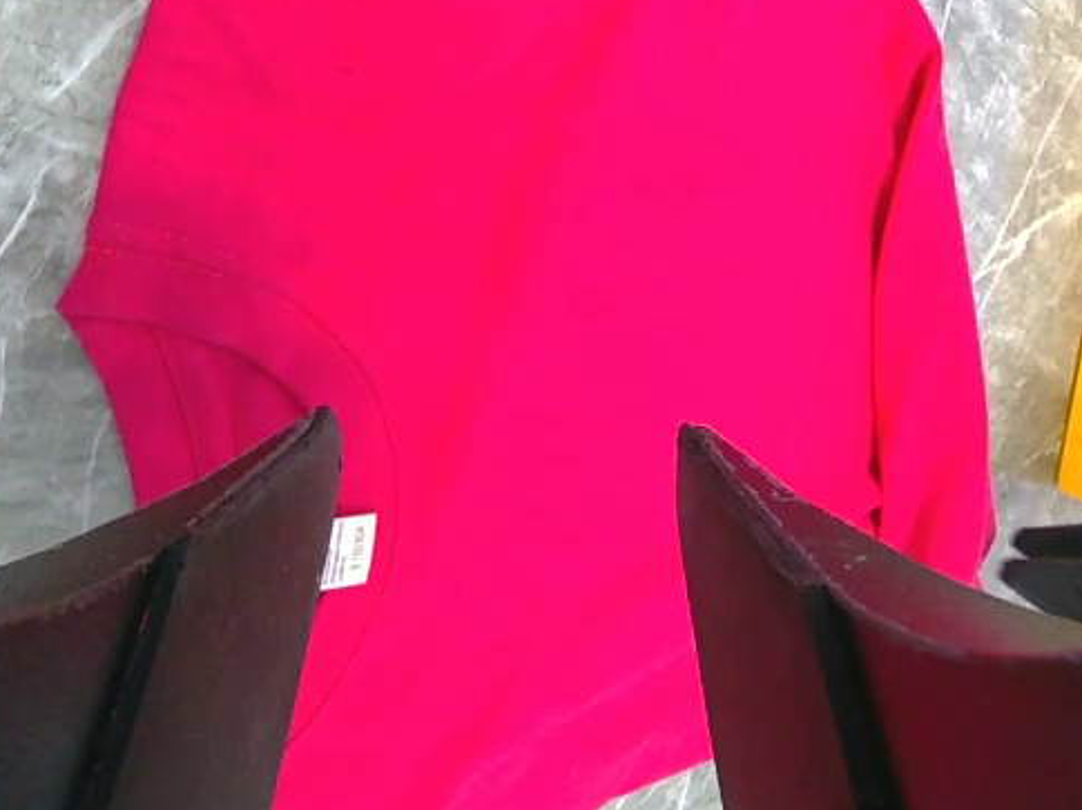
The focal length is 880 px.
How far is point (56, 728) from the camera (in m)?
0.065
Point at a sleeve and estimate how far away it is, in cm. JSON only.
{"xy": [929, 373], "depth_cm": 46.2}
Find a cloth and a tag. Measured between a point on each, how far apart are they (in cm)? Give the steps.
Cloth: at (527, 141), depth ≈ 28.3 cm
Tag: at (353, 532), depth ≈ 27.8 cm
Difference across the image ≈ 13.7 cm
Depth difference = 28.3 - 27.8 = 0.5 cm
Total distance = √(difference across the image² + depth difference²) = √(13.7² + 0.5²) = 13.7 cm
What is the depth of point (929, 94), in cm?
40.1
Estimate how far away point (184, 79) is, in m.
0.222
